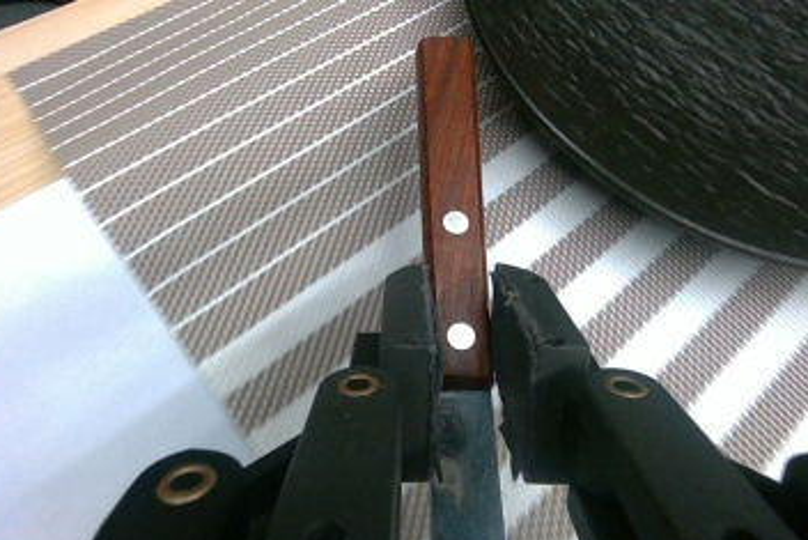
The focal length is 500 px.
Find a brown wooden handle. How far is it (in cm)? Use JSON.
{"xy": [446, 56], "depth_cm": 10.8}
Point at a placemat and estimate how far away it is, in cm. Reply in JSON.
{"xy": [226, 113], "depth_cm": 15.8}
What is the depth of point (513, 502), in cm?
12.1
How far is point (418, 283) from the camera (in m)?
0.094
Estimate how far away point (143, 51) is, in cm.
17.2
